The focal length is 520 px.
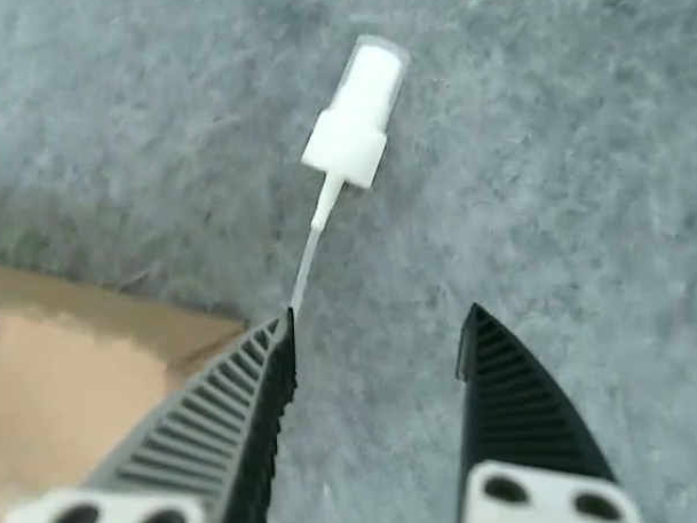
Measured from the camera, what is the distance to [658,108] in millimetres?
141

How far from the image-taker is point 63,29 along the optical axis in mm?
169

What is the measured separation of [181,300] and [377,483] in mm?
91

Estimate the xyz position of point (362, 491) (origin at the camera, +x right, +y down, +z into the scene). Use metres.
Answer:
(0.005, 0.078, 0.176)

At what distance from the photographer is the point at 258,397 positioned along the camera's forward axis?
0.100m

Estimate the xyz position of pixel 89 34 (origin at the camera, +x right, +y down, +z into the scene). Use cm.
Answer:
(-8.3, -7.3, 16.8)

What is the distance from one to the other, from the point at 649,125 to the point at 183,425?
5.49 inches

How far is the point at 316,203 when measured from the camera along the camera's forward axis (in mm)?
164

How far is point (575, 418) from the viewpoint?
0.289 feet

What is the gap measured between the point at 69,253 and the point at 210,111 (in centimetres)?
7.2

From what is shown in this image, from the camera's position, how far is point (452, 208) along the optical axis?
6.14 inches

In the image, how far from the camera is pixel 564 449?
82 millimetres

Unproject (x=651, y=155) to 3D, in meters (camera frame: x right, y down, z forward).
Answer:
(0.084, -0.029, 0.143)

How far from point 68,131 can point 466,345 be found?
0.148 metres

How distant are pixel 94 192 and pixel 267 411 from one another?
0.115 metres

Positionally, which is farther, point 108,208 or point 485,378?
point 108,208

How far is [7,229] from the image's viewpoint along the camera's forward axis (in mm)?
185

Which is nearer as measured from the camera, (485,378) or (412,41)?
(485,378)

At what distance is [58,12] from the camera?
0.552 feet

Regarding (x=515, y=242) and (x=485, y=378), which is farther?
(x=515, y=242)

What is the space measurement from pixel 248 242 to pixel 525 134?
0.091 m
